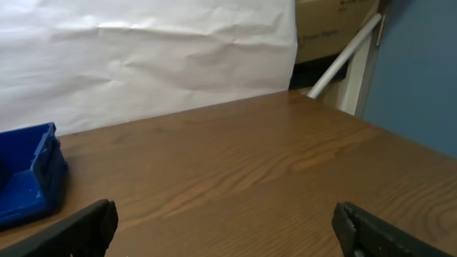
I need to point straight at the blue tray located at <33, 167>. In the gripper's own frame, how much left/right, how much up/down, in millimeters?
251 millimeters left / 108 millimeters down
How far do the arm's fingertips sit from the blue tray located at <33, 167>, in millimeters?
317 millimeters
